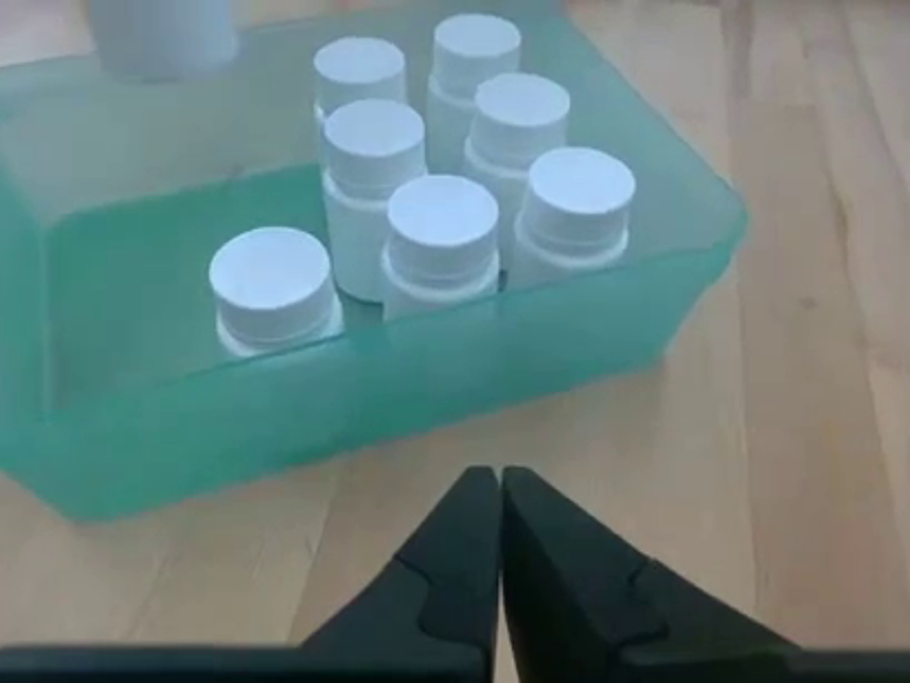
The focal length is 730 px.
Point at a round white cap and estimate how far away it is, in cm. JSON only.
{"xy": [272, 281], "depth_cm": 21.2}
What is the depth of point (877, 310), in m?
0.304
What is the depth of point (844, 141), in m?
0.378
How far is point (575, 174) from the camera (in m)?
0.242
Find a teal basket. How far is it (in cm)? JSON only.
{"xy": [74, 430], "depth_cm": 19.6}
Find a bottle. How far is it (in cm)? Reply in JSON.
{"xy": [374, 159], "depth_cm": 24.9}
